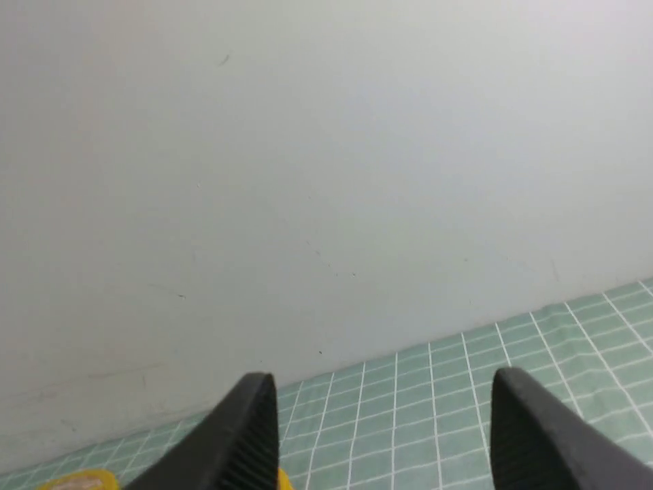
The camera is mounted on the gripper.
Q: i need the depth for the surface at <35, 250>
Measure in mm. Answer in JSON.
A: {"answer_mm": 900}
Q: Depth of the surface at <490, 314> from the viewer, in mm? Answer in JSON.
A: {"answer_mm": 841}
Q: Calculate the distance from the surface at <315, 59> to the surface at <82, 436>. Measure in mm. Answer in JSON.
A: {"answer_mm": 694}
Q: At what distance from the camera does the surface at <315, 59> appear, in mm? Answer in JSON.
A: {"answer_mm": 757}
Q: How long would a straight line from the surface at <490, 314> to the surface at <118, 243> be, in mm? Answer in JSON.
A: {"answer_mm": 527}
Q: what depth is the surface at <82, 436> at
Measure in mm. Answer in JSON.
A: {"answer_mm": 1001}
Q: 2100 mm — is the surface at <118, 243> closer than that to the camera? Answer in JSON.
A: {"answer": true}
